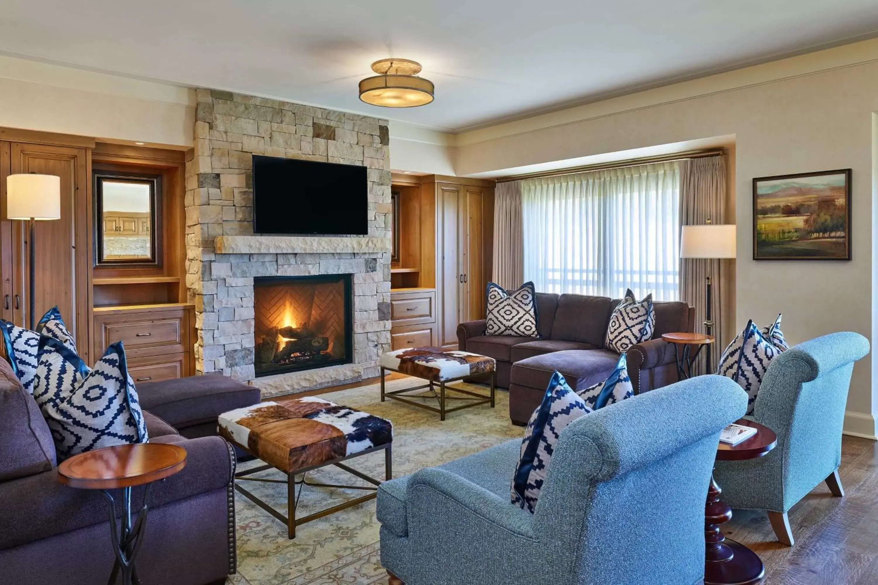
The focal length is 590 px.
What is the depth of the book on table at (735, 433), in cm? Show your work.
Endpoints: (721, 430), (751, 437)
Actual span ~ 11.9 cm
Span in the image = sqrt((751 - 721)**2 + (437 - 430)**2) = 31 px
Depth = focal length * actual span / span in the image = 590 * 11.9 / 31 = 226.5 cm
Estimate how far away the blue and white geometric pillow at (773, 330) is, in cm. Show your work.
Endpoints: (766, 326), (787, 349)
Actual span ~ 16.3 cm
Span in the image = sqrt((787 - 766)**2 + (349 - 326)**2) = 31 px
Depth = focal length * actual span / span in the image = 590 * 16.3 / 31 = 310.2 cm
